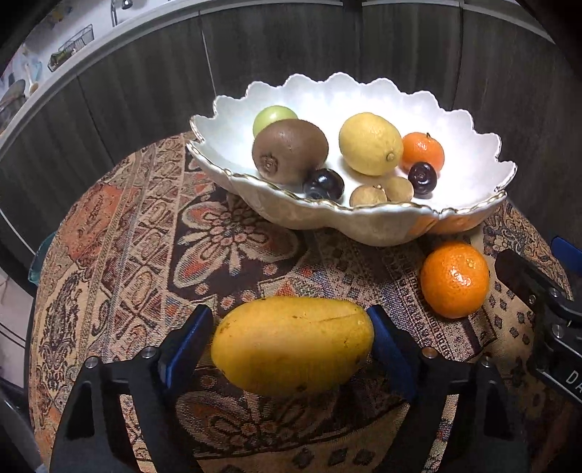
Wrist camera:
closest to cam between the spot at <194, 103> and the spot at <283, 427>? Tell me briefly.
the spot at <283, 427>
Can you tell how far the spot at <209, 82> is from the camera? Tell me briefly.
Approximately 465 mm.
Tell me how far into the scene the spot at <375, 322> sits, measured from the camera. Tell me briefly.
Depth: 97 mm.
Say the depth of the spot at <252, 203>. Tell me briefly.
It's about 109 mm away.
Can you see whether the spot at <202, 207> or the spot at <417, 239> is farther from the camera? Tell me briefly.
I think the spot at <202, 207>.
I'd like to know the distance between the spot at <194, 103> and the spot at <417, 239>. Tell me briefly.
I'd say 646 mm.
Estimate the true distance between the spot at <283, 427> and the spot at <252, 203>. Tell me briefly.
Roughly 113 mm in a straight line.
